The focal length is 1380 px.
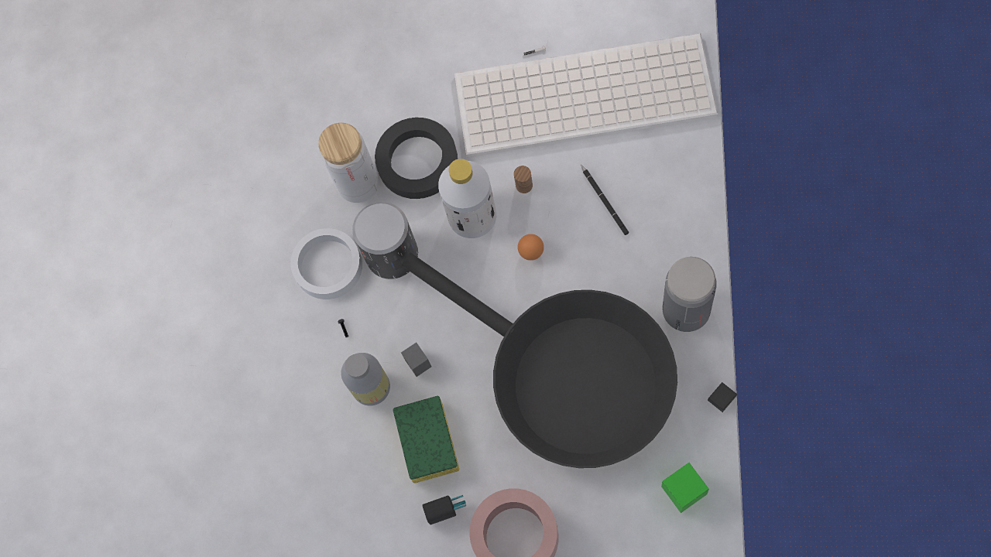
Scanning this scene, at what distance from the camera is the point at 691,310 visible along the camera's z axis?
1.75 m

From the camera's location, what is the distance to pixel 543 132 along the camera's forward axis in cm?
194.0

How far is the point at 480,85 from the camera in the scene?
1972 mm

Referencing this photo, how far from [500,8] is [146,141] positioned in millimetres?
551

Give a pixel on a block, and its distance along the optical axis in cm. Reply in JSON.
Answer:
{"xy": [416, 359], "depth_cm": 182.5}

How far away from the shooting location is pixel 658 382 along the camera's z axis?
1819 mm

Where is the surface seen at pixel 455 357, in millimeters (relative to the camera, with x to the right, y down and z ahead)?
(-54, 106, 1863)

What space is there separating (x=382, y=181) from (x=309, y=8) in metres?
0.31

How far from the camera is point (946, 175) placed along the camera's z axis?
9.252ft

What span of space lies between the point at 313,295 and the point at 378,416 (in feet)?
0.64

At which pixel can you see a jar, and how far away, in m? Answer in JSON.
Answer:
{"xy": [689, 294], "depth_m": 1.725}

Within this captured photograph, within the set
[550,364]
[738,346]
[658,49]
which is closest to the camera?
[550,364]

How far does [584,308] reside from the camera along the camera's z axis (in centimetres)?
185.0

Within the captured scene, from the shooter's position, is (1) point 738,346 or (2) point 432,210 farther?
(1) point 738,346

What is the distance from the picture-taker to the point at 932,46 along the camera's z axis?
114.76 inches

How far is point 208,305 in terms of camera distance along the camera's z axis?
6.285ft

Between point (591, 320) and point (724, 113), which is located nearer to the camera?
point (591, 320)

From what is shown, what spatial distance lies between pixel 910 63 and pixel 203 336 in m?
1.71

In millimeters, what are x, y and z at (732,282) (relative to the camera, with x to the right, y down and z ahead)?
(479, 9, 2783)
